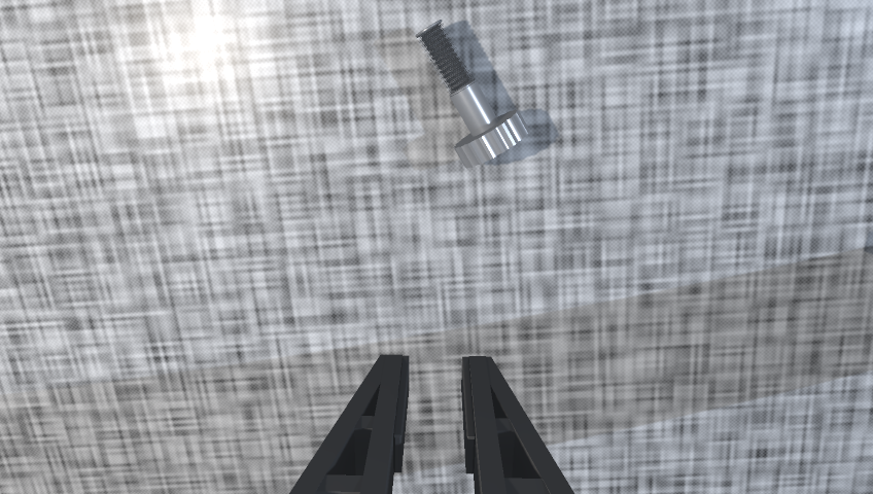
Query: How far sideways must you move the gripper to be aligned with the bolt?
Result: Right: 0.6 inches.
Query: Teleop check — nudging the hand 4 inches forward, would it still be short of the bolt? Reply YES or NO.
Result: YES.
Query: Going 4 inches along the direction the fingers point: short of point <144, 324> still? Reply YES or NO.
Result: YES.
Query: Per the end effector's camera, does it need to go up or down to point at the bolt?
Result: Up.
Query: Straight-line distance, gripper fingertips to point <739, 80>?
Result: 11.4 inches.
